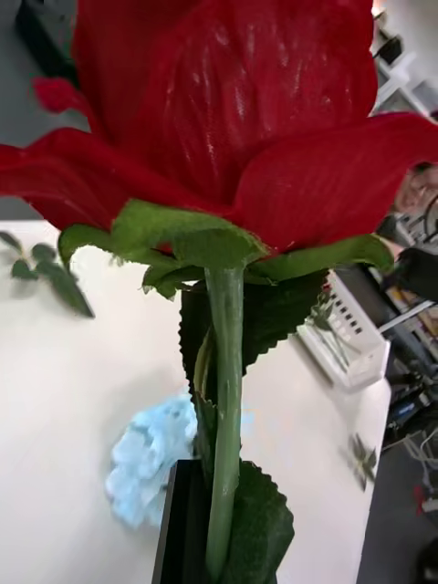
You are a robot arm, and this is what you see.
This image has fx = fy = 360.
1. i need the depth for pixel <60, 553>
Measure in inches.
The depth is 12.5 in.
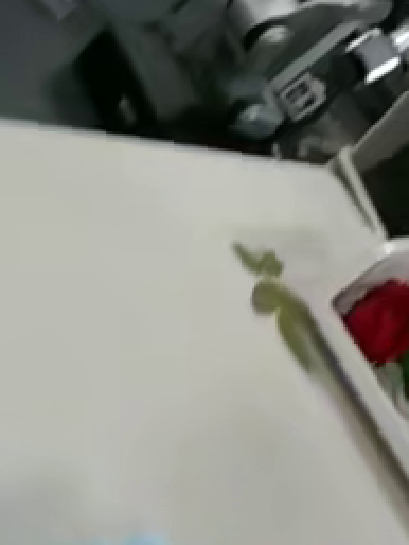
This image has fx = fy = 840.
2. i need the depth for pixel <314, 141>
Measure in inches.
The depth is 101.4 in.
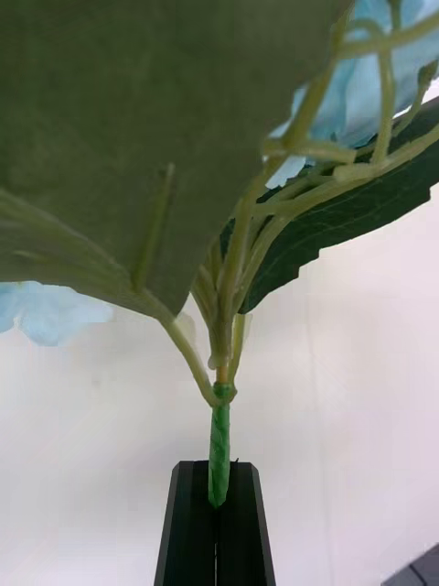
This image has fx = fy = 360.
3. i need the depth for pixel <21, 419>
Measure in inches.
The depth is 8.0 in.
